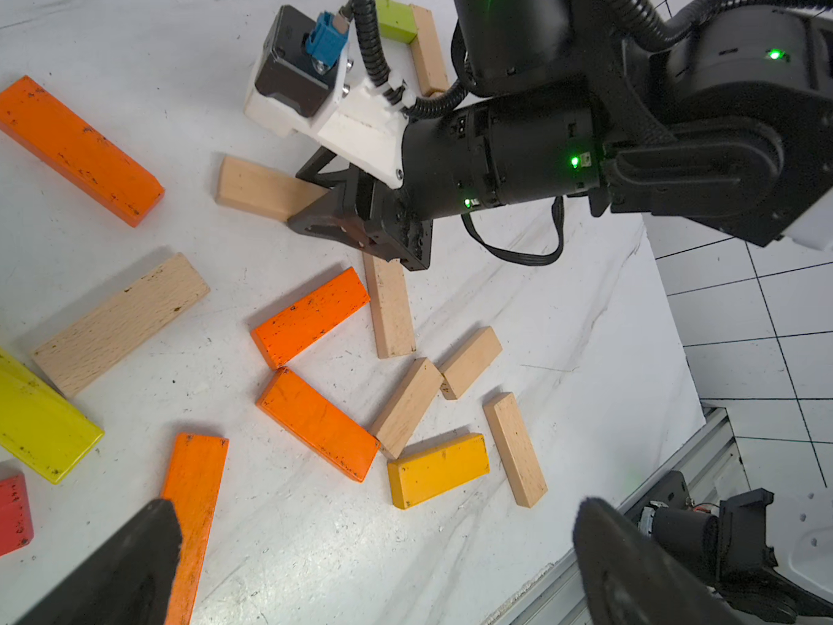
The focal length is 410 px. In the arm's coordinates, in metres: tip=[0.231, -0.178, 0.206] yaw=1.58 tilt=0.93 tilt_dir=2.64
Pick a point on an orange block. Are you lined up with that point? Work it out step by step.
Orange block: at (197, 487)
Going straight down, the gripper lands at: (193, 460)
Error right in the image ≈ 0.004 m
Error up in the image ≈ -0.013 m
Image right, in the arm's axes = (cos(yaw), sin(yaw)) = (cos(1.58), sin(1.58)) = (-0.009, 1.000)
Image up, in the arm's axes = (-sin(yaw), cos(yaw)) = (-1.000, -0.009)
Move = error right × image right + error up × image up = 0.004 × (-0.009, 1.000) + (-0.013) × (-1.000, -0.009) = (0.013, 0.004) m
New position = tip + move = (0.231, -0.178) + (0.013, 0.004) = (0.244, -0.174) m
Length of the move = √(0.013² + 0.004²) = 0.014 m
Lined up (within 0.02 m)? 0.014 < 0.02, so yes
